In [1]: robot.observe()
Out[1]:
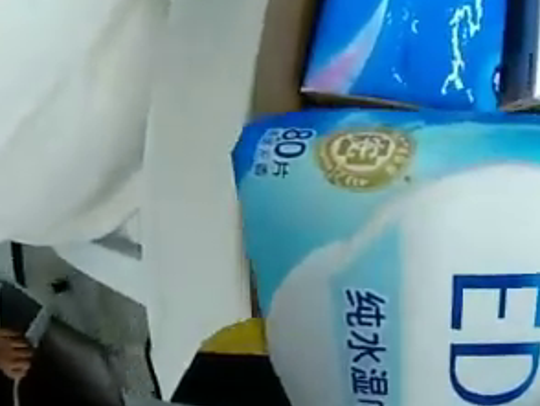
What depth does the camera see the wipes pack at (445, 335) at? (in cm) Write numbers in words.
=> Six centimetres
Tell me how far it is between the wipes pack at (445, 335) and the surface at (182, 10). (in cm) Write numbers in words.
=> Twenty-seven centimetres
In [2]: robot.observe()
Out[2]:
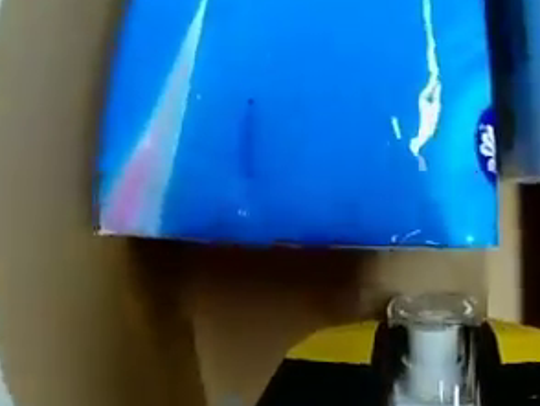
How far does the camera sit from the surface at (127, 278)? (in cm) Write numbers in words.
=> Twelve centimetres
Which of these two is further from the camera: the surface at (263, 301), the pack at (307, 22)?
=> The surface at (263, 301)
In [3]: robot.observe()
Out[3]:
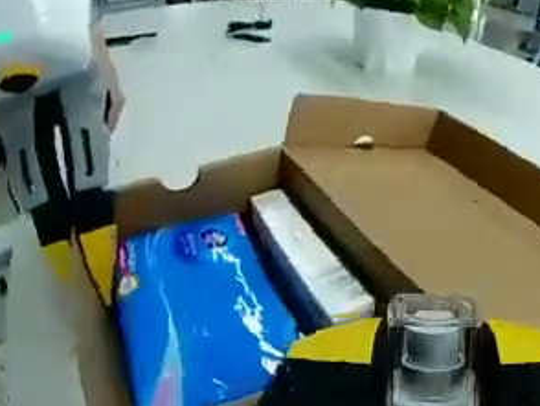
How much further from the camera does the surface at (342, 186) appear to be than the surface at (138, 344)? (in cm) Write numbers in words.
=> Five centimetres
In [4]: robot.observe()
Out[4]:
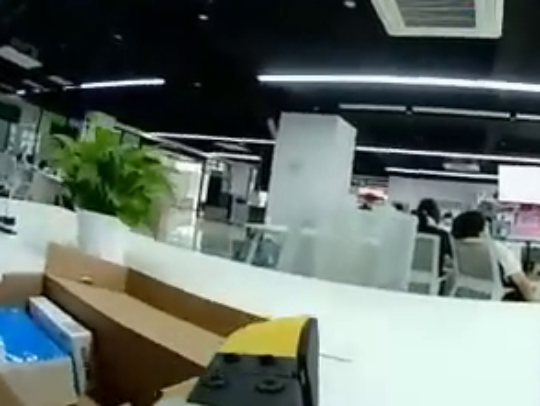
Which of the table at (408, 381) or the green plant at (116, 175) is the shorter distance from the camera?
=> The table
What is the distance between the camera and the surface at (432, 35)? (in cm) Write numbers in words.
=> Two hundred sixty-three centimetres
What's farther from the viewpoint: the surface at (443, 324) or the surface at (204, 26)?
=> The surface at (204, 26)
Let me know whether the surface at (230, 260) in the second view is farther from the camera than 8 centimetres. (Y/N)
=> Y
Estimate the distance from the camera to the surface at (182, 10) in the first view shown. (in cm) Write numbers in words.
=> Twenty-five centimetres
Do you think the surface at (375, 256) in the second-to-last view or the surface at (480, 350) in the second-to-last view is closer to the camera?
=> The surface at (480, 350) in the second-to-last view
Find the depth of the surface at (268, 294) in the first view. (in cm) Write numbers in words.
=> Eight centimetres
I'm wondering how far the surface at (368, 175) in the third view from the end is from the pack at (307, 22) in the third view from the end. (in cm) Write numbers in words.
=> Three centimetres
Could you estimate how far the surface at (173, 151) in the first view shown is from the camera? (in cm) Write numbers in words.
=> Twenty-six centimetres
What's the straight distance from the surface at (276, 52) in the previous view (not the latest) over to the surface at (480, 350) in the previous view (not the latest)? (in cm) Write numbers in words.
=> Eighty-two centimetres
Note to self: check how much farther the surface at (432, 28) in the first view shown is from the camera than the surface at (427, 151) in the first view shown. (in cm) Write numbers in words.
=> Nine centimetres
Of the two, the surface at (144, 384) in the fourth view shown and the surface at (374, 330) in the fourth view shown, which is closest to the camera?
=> The surface at (144, 384) in the fourth view shown
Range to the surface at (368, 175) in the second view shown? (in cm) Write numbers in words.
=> Seven centimetres
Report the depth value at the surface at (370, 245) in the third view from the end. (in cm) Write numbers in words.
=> Seven centimetres
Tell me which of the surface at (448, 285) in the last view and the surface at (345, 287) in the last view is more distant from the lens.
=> The surface at (448, 285) in the last view
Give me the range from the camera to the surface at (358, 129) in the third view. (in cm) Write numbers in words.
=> Twenty-nine centimetres
